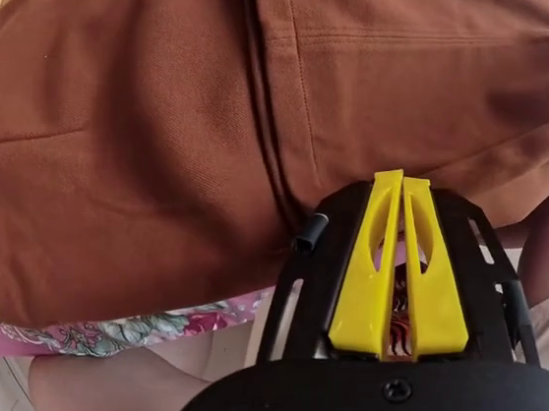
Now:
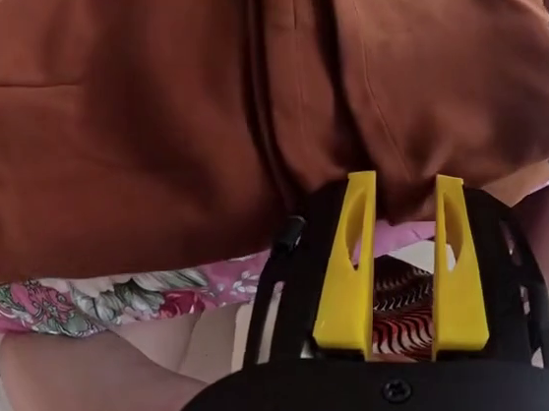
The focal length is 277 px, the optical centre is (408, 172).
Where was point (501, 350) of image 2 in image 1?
on the gripper
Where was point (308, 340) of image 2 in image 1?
on the gripper
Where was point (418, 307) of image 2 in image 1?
hidden
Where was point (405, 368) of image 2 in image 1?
on the gripper
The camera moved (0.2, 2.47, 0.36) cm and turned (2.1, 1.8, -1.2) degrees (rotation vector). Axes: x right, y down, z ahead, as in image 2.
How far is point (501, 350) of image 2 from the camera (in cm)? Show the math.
Match in image 1: it moves with the camera, so can't triangulate
Estimated depth ≈ 5.8 cm
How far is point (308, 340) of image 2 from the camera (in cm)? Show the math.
Match in image 1: it moves with the camera, so can't triangulate
Estimated depth ≈ 5.9 cm
